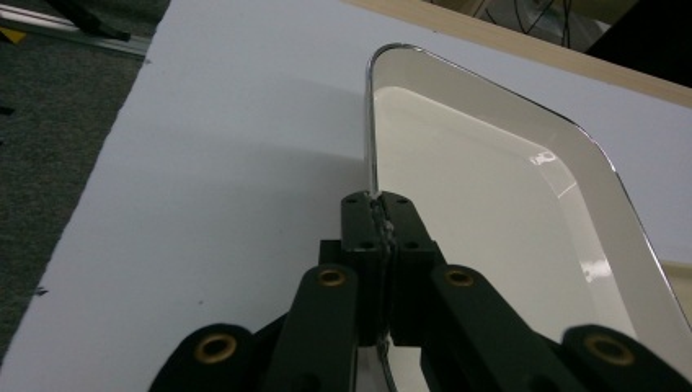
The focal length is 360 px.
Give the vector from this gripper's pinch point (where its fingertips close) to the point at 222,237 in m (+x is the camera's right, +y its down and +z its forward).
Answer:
(-0.061, 0.010, 0.035)

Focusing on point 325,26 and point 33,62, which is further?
point 33,62

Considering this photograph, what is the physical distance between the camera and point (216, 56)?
20.1 centimetres

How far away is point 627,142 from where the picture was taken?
1.061ft

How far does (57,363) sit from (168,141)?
0.310 ft

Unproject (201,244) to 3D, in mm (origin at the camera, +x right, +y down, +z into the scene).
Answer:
(-59, 19, 144)

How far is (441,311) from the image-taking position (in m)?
0.063

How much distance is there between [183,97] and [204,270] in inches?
3.64

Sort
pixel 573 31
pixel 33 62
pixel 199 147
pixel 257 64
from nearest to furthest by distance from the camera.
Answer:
pixel 199 147
pixel 257 64
pixel 33 62
pixel 573 31

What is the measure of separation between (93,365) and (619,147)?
393mm

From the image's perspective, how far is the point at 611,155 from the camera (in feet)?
0.984

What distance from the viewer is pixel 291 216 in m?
0.164

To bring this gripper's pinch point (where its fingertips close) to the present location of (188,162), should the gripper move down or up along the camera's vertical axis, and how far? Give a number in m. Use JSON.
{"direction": "up", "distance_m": 0.023}

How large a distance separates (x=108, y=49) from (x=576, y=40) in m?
1.603

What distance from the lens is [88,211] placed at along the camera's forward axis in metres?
0.136

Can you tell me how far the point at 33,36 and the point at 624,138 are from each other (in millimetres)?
1015

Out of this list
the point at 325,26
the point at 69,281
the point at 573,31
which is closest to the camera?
the point at 69,281

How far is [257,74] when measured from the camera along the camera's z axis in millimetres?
205

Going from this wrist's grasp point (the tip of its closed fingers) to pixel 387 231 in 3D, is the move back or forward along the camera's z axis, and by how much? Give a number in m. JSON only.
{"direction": "back", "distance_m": 0.030}

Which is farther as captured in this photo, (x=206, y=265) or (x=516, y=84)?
(x=516, y=84)

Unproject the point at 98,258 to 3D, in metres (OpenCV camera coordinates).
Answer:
(-0.090, 0.023, 0.128)

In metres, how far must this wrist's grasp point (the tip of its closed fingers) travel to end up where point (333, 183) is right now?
0.072

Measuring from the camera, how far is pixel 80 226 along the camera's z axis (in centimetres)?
13.2

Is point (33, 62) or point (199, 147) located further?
point (33, 62)

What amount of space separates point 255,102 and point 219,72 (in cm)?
2.7

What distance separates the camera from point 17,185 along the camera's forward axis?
566mm

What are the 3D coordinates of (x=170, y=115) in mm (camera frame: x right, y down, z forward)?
(-85, -39, 170)
